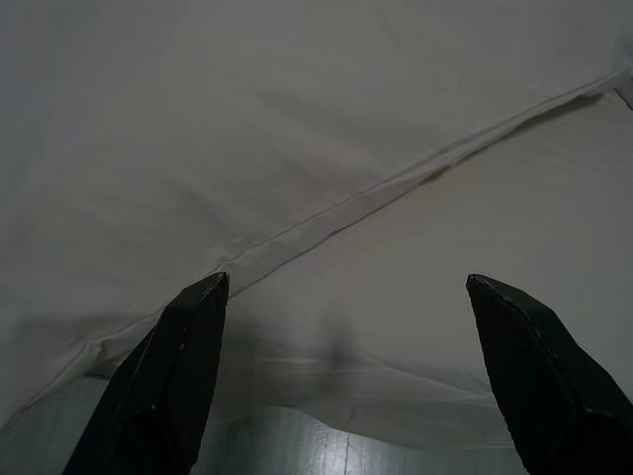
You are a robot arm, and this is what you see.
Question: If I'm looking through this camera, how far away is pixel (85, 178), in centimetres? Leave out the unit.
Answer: 20.8

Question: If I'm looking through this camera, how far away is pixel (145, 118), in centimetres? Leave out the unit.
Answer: 22.1

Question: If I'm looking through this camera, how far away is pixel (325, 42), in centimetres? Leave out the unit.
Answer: 26.6

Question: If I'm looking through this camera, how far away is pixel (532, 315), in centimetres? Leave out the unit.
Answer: 8.4

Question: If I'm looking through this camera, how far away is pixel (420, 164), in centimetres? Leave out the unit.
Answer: 29.4

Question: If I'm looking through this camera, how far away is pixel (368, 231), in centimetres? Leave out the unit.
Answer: 32.6

